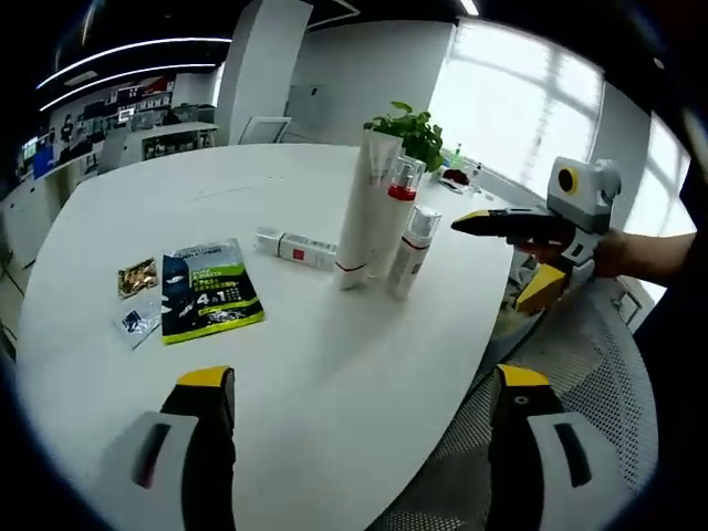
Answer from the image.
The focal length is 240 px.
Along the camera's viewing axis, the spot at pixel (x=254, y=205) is 0.432 meters out.
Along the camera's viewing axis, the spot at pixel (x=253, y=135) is 1.046 meters out.
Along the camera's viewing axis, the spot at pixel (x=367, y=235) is 0.260 meters out.
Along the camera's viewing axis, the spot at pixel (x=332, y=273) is 0.319 meters out.
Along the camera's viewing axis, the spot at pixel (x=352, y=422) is 0.164 meters out.
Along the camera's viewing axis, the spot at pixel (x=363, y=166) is 0.205 meters out.
